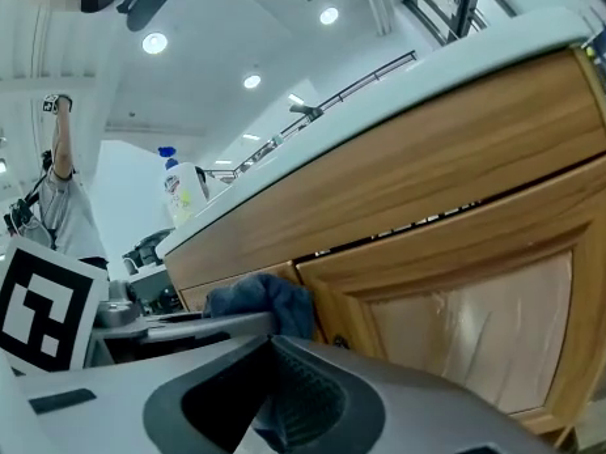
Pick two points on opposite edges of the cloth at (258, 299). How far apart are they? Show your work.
Real span ≈ 9.2 cm
Endpoints: (215, 288), (315, 314)
Span in the image = √((315 - 215)² + (314 - 288)²) = 103 px
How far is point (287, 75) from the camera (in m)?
4.630
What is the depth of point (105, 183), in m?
2.888
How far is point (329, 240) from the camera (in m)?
0.158
